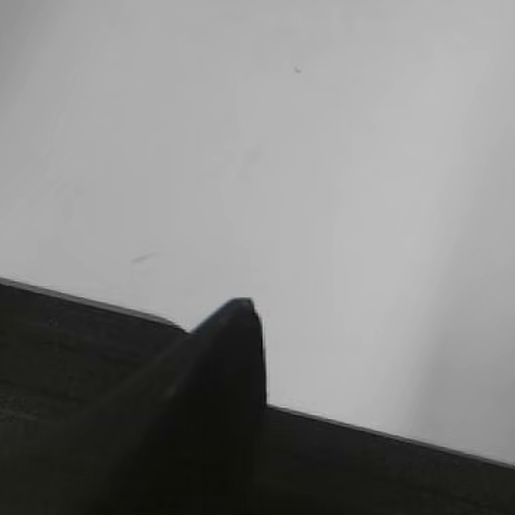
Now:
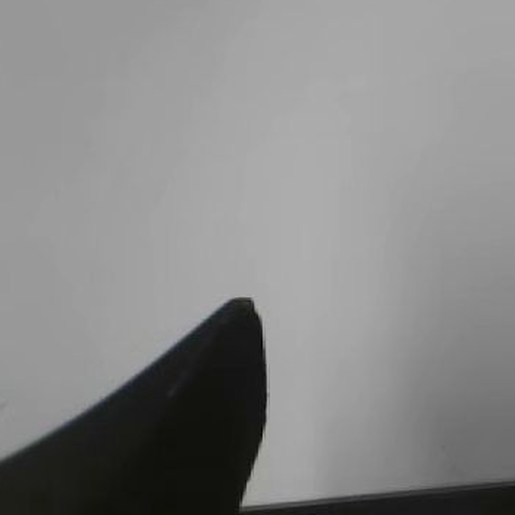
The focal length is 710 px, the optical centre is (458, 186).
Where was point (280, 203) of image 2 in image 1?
[442, 131]
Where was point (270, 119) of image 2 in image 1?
[454, 43]
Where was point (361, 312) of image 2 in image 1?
[492, 265]
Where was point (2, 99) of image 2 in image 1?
out of view
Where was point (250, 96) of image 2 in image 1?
[440, 14]
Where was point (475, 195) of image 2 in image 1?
out of view
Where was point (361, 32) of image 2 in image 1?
out of view
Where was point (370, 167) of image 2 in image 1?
out of view
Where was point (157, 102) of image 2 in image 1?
out of view
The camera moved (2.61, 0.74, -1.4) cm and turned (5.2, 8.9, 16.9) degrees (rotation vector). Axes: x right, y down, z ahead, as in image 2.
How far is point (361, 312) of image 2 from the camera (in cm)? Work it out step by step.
Same point in image 1: (492, 265)
Lens distortion: small
Corrected for the turn = (492, 265) rotated by (-5.2, -8.9, -16.9) degrees = (414, 333)
Shift in x = 414 - 361 = 53 px
Pixels from centre = 414 - 458 = -44 px
Depth = (focal length * move right - pixels from centre * move ahead) / shift = (710 * 2.61 - (-44) * (-1.4)) / 53 = (1853.1 - 61.6) / 53 = 1791.5 / 53 = 33.8 cm
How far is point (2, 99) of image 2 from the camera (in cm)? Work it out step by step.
Same point in image 1: out of view, so can't triangulate
Estimated depth: about 40.7 cm
